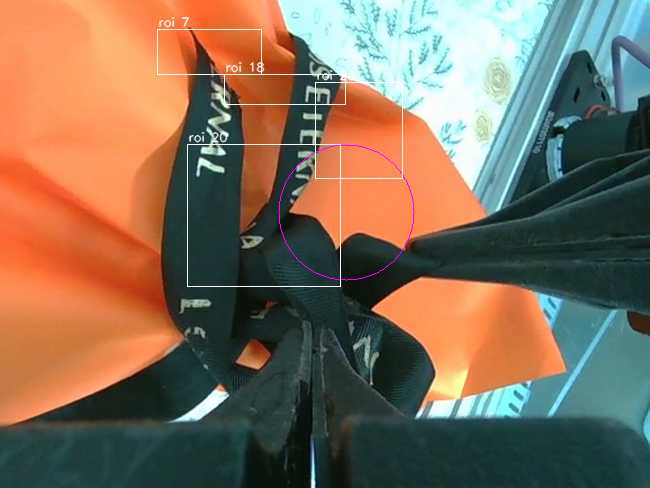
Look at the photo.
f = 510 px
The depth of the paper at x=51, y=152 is 0.15 m.
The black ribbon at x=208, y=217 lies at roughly 0.16 m from the camera.
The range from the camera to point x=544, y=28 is 0.43 m.
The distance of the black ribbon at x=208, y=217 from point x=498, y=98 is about 0.30 m.
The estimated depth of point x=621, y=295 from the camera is 0.13 m.
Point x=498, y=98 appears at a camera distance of 0.39 m.
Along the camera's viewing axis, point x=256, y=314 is 0.17 m out.
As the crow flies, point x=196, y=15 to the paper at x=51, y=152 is 0.07 m.
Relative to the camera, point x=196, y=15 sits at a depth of 0.18 m.
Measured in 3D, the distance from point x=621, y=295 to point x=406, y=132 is 0.13 m.
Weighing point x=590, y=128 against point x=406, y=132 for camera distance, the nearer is point x=406, y=132.
